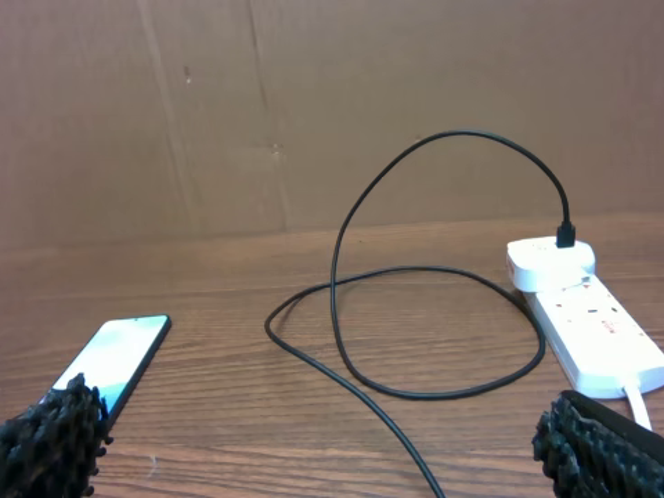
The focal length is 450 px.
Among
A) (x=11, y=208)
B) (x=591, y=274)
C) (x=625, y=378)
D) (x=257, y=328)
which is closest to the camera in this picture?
(x=625, y=378)

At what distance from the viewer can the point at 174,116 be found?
1.996ft

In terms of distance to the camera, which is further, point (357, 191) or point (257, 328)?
point (357, 191)

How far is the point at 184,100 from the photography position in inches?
23.51

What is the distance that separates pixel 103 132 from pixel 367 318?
1.541 feet

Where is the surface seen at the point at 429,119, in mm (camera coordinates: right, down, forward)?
(123, -163, 565)

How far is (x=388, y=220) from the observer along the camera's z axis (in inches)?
24.72

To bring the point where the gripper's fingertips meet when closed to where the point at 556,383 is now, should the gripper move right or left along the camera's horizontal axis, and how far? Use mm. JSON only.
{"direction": "right", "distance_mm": 165}

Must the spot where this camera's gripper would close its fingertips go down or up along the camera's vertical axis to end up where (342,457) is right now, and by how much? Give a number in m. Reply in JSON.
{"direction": "down", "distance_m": 0.103}

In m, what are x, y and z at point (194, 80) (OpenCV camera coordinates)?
(-0.180, -0.220, 0.585)

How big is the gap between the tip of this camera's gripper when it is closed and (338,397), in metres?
0.263

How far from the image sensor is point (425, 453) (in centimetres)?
29.1

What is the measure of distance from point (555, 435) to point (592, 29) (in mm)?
555

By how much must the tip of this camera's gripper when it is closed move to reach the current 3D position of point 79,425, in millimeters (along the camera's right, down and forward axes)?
(-48, -1, -11)

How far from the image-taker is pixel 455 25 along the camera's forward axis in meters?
0.517

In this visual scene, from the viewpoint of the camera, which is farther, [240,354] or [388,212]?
[388,212]

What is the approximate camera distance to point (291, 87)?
0.572 metres

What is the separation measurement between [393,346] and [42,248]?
2.067ft

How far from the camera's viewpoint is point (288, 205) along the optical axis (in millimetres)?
640

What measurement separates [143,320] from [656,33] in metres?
0.640

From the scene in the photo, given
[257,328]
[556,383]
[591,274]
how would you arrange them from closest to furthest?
[556,383], [591,274], [257,328]

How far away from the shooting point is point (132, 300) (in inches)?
20.78

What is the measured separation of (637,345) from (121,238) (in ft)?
2.211

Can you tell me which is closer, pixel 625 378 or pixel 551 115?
pixel 625 378

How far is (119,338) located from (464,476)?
1.122ft

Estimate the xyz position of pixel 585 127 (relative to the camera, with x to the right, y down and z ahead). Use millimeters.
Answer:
(310, -148, 543)

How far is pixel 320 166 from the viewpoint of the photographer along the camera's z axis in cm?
61.0
